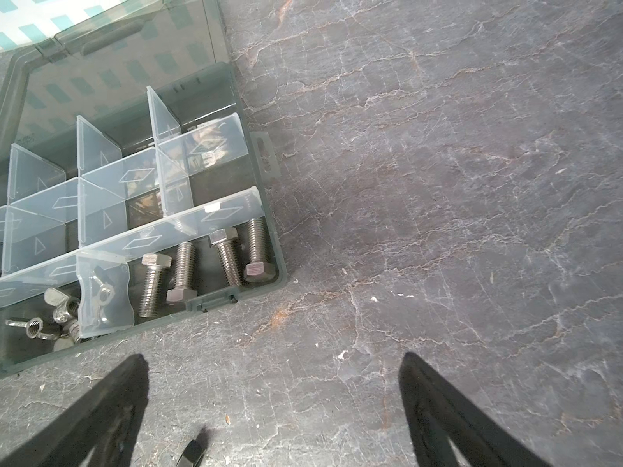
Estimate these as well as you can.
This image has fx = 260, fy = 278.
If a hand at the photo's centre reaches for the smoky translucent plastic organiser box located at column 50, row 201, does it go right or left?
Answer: left
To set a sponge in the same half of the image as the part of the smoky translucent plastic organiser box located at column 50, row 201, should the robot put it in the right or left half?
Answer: left
